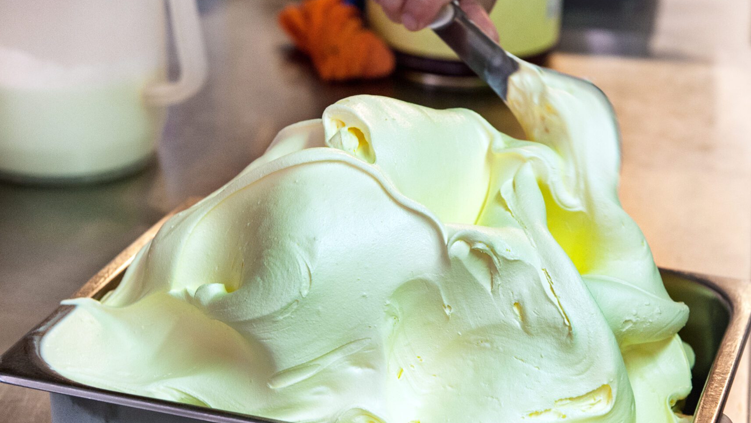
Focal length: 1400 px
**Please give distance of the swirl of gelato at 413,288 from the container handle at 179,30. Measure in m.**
0.362

